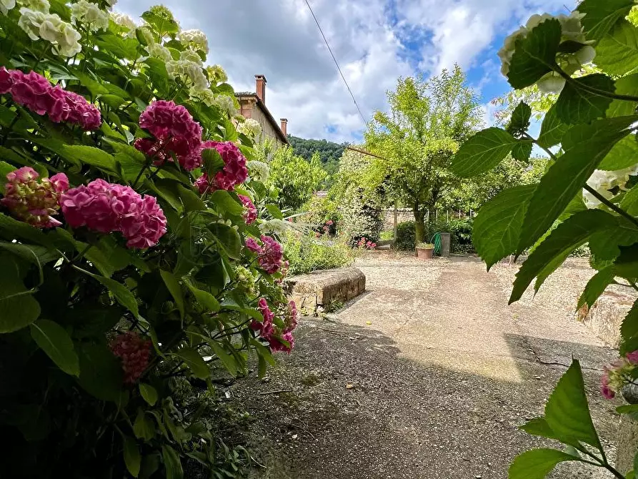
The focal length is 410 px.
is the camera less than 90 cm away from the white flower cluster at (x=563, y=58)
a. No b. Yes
b.
